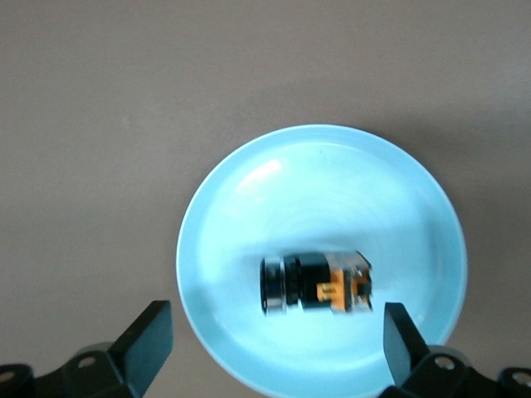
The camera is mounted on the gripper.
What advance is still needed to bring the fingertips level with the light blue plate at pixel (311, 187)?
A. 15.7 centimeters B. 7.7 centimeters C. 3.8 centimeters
B. 7.7 centimeters
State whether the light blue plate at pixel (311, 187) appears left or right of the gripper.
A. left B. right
B. right
